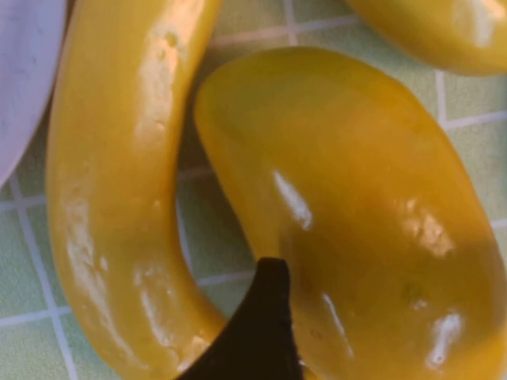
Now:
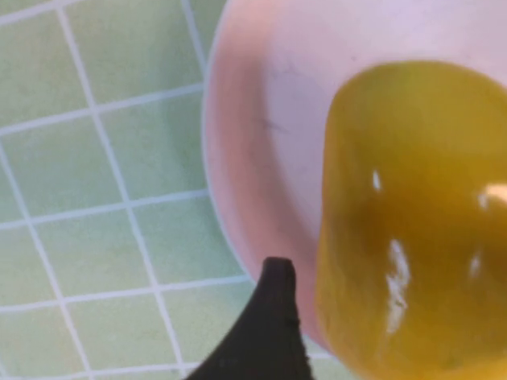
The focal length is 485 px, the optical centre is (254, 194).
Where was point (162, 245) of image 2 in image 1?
out of view
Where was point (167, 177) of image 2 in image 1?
out of view
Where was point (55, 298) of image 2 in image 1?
out of view
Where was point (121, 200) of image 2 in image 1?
out of view
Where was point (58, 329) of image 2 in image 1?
out of view
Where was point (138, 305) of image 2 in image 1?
out of view
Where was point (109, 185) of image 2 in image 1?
out of view
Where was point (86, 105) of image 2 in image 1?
out of view
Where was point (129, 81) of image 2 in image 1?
out of view
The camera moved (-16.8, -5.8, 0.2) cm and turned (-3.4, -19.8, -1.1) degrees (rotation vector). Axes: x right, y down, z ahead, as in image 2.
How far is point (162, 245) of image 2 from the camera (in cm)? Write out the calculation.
In image 1: out of view, so can't triangulate
Depth by eye ≈ 21.0 cm
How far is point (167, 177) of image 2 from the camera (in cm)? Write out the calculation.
In image 1: out of view, so can't triangulate
Depth by eye ≈ 19.9 cm
